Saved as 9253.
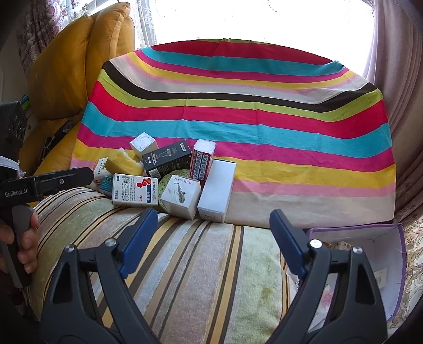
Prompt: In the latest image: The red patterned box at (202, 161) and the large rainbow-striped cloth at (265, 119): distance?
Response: 23.5 cm

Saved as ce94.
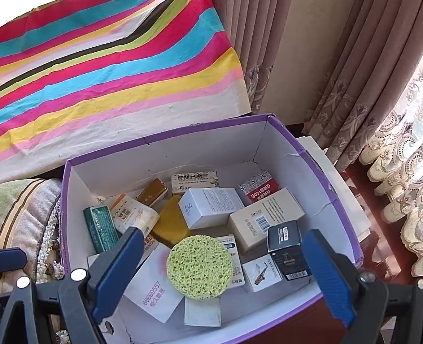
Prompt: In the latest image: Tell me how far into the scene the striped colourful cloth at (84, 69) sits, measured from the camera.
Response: 37.9 cm

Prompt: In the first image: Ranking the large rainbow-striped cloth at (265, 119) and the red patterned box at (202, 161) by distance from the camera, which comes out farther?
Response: The large rainbow-striped cloth

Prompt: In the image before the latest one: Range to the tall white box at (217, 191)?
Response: 21.4 cm

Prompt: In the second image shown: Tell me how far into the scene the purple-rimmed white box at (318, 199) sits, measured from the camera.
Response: 26.9 cm

